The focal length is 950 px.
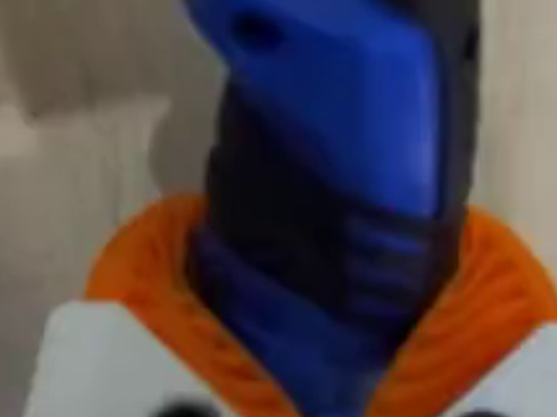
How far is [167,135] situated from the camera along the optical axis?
0.754 feet

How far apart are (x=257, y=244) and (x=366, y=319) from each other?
0.074 feet

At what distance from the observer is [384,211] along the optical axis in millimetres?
152

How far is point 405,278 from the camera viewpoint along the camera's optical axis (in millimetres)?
158

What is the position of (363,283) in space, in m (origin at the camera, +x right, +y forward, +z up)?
(0.014, 0.159, -0.013)

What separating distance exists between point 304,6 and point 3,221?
0.375 ft

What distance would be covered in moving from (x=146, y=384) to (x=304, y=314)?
3.4cm

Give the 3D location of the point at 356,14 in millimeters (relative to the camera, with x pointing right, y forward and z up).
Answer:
(12, 145, 30)

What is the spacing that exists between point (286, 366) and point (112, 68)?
0.088 m

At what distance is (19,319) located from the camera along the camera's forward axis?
9.67 inches

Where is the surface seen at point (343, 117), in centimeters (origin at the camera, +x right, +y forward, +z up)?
(1.0, 14.6, 1.4)

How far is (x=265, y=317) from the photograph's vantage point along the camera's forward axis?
16.6 centimetres

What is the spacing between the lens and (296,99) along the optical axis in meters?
0.149

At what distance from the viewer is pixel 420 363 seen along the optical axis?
0.148m

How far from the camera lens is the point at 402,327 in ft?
0.533

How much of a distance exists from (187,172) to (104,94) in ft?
0.097

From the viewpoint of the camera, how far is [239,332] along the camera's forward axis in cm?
16.9
